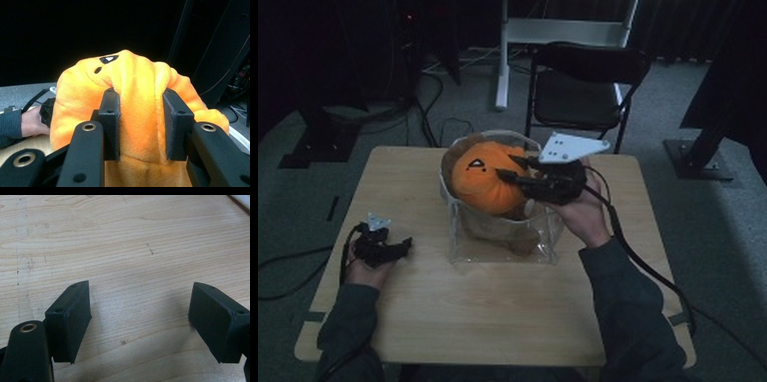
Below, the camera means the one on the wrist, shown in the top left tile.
In camera coordinates, the surface at column 162, row 112 has a depth of 10 centimetres.
Measured point to point, the orange fabric at column 139, row 117 and the surface at column 3, row 160 are 42 centimetres apart.
The distance from the surface at column 54, row 43 to the surface at column 233, row 90 is 160 centimetres.
Comparing the orange fabric at column 139, row 117 with the surface at column 92, row 44, the nearer to the camera is the orange fabric at column 139, row 117.
The z-distance from the camera to the surface at column 71, row 8 is 103 centimetres.
Along the camera's viewing axis, the surface at column 130, row 160 is 9 centimetres out.
Measured from the camera, the farther of the surface at column 3, row 160 and the surface at column 233, row 90 is the surface at column 233, row 90.
The distance of the surface at column 130, row 160 from the surface at column 162, row 112 is about 3 centimetres.
